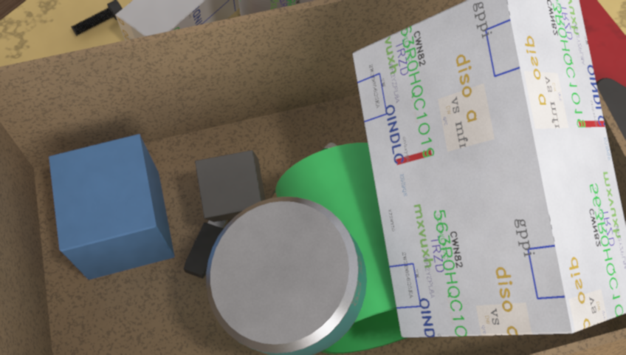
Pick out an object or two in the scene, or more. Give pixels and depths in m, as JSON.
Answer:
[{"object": "can", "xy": [286, 277], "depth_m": 0.387}, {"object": "bolt", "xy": [97, 18], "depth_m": 0.620}]

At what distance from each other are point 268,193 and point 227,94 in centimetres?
8.0

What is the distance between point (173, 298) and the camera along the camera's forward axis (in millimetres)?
512

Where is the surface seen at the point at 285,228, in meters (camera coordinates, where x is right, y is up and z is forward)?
(-0.015, -0.027, 0.396)

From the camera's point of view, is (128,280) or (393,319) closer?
(393,319)

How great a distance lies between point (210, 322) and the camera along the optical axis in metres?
0.504

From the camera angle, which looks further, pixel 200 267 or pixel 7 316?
pixel 200 267

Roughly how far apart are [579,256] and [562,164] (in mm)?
42

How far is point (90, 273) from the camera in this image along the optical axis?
0.508 meters

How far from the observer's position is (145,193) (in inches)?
19.02

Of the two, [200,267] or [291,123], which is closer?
[200,267]

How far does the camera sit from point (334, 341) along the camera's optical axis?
0.396 metres

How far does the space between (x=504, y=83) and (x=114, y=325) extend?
1.035ft

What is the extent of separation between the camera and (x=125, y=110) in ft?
1.729

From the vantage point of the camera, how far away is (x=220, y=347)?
1.627ft

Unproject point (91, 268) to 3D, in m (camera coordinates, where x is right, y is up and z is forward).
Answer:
(-0.152, -0.063, 0.503)

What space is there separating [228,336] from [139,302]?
6.8 cm

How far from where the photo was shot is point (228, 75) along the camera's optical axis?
523 mm
